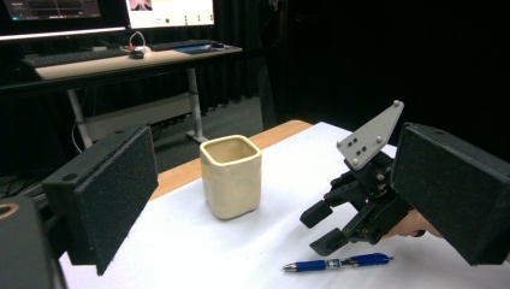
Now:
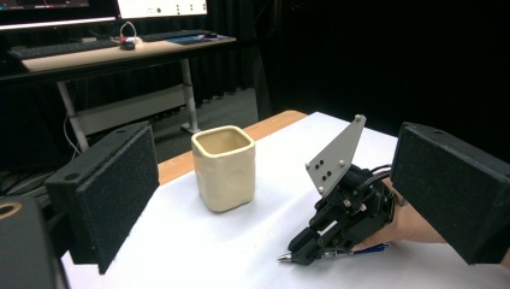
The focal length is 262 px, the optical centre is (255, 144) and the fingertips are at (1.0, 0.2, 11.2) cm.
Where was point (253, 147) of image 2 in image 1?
[259, 156]
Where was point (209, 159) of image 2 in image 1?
[217, 167]
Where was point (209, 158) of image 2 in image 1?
[217, 166]
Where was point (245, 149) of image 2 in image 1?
[252, 159]
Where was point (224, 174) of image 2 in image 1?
[230, 182]
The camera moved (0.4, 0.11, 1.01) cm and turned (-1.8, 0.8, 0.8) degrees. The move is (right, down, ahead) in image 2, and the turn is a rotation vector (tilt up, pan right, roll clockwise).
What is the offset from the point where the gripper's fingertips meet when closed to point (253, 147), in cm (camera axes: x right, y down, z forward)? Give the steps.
Same point in image 1: (259, 156)
Lens distortion: small
Corrected for the turn = (259, 156) rotated by (1.8, -0.8, -0.8) degrees = (255, 148)
Shift in x = 255 - 253 = 2 px, too small to triangulate
Estimated depth: about 37.6 cm
Right of the camera = (x - centre x) * depth / focal length = (253 - 255) * 37.6 / 262 = -0.3 cm
Down from the camera = (y - centre y) * depth / focal length = (147 - 144) * 37.6 / 262 = 0.4 cm
From the fingertips = (right, down, depth) - fingertips = (-0.3, 0.4, 37.6) - (1.0, 0.2, 11.2) = (-1.3, 0.2, 26.4) cm
Would closing now pinch that exact spot? no
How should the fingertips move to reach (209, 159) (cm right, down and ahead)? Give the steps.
Same point in image 1: (217, 167)
Lens distortion: small
Corrected for the turn = (217, 167) rotated by (1.8, -0.8, -0.8) degrees = (214, 159)
Shift in x = 214 - 209 = 5 px, too small to triangulate
Estimated depth: about 35.3 cm
Right of the camera = (x - centre x) * depth / focal length = (209 - 255) * 35.3 / 262 = -6.2 cm
Down from the camera = (y - centre y) * depth / focal length = (159 - 144) * 35.3 / 262 = 2.0 cm
From the fingertips = (right, down, depth) - fingertips = (-6.2, 2.0, 35.3) - (1.0, 0.2, 11.2) = (-7.2, 1.8, 24.1) cm
Would closing now pinch that exact spot? no
